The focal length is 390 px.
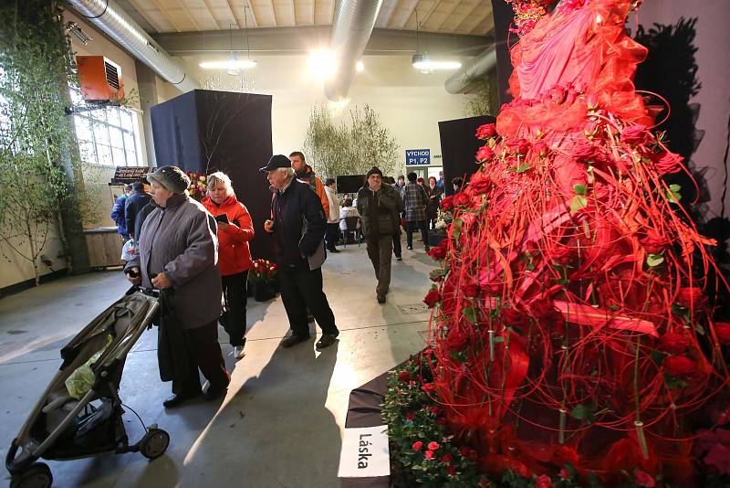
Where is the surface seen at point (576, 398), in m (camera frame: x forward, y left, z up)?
(1.25, -0.68, -0.50)

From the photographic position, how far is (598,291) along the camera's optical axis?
122 cm

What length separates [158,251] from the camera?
2.32 metres

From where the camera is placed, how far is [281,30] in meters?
10.0

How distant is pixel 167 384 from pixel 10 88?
5.65m

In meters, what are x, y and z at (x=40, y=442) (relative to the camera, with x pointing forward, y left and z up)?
(1.81, 1.51, -0.93)

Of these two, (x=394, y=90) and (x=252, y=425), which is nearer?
(x=252, y=425)

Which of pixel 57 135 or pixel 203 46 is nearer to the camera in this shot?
pixel 57 135

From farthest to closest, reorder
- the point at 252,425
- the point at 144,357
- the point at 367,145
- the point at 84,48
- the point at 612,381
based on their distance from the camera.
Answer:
1. the point at 367,145
2. the point at 84,48
3. the point at 144,357
4. the point at 252,425
5. the point at 612,381

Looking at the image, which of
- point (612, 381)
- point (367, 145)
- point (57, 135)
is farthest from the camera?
point (367, 145)

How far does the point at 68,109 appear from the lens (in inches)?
266

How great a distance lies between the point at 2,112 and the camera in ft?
18.1

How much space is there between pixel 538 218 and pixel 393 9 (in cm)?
971

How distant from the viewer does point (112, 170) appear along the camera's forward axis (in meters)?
8.81

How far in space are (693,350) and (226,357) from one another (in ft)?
9.89

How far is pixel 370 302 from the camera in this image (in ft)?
14.6

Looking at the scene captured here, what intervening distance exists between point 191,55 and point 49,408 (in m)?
10.8

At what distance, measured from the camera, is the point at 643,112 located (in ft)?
4.11

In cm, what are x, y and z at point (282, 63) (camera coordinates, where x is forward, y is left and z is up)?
(1182, 252, 549)

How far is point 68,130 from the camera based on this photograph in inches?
263

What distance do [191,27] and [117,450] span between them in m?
10.6

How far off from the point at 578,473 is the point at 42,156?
7.75 metres
